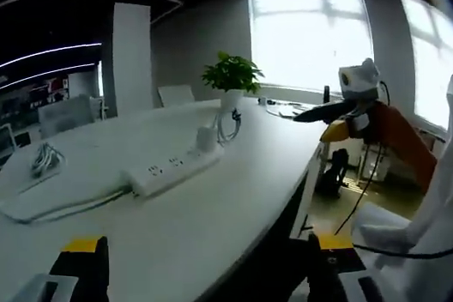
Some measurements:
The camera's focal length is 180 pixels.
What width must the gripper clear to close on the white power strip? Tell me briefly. Around 0.048 m across.
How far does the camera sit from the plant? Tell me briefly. Around 0.968 m.
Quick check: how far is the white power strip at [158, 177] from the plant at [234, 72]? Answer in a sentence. I get 0.884 m.
